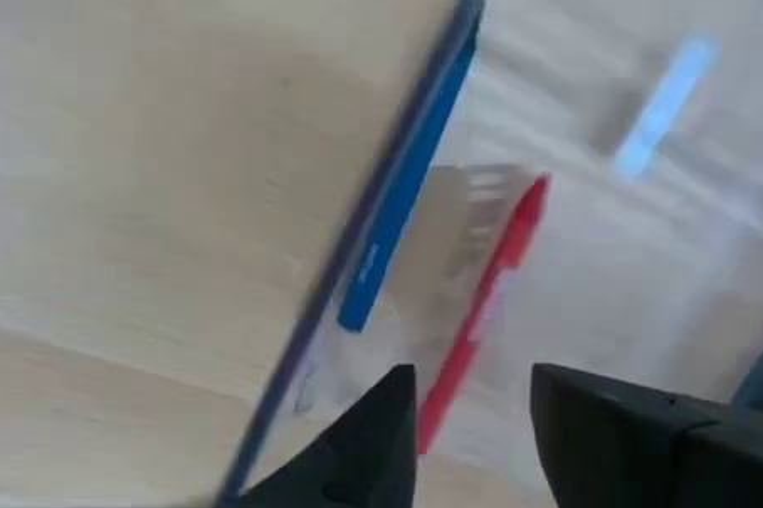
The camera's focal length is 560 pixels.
tool tip to the blue stick near column 392, row 216, distance please
[meters] Answer in JSON. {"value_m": 0.062}
What lateral offset separates the red stick near column 481, row 317 from the gripper's fingertips? [meters] Answer in JSON. Positive means right. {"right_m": 0.006}
The red stick near column 481, row 317 — depth? [meters] Answer in JSON. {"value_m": 0.170}
